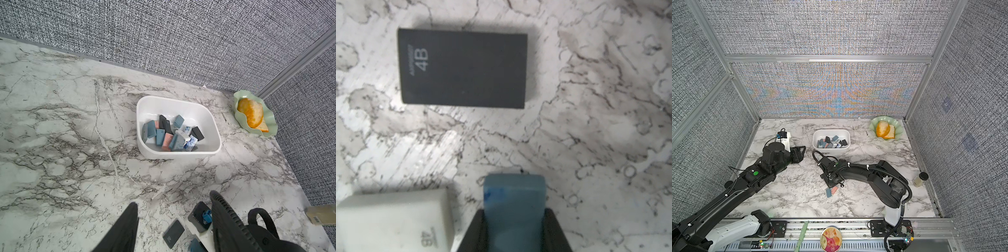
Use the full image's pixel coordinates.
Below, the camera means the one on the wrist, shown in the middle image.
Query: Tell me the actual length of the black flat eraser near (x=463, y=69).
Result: 1.8 inches
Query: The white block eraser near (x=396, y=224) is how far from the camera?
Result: 3.7 inches
